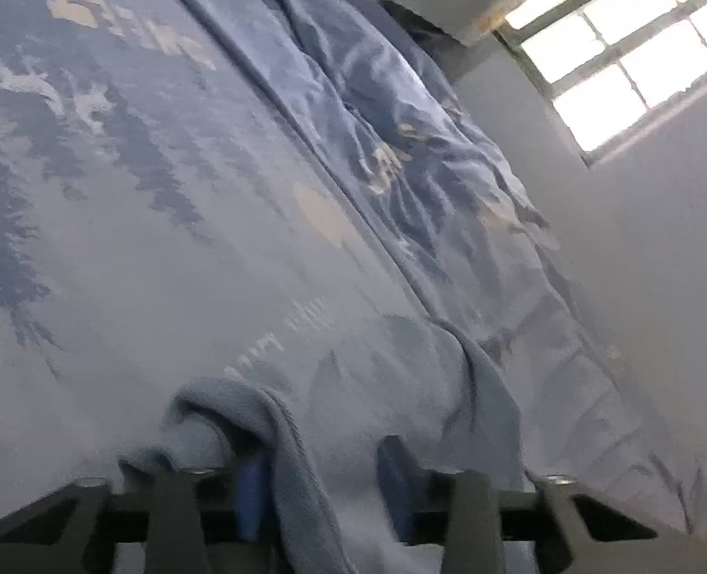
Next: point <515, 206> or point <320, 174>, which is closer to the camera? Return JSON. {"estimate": "point <320, 174>"}
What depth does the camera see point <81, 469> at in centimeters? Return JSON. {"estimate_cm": 12.8}
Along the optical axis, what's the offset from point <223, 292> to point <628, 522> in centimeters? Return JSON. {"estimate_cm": -19.0}
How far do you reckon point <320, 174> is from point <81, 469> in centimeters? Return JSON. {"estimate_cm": 52.0}
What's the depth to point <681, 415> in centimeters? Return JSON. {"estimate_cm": 138.6}
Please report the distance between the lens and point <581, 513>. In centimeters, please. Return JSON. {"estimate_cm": 8.1}
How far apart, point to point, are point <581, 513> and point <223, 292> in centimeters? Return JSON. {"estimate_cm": 21.8}
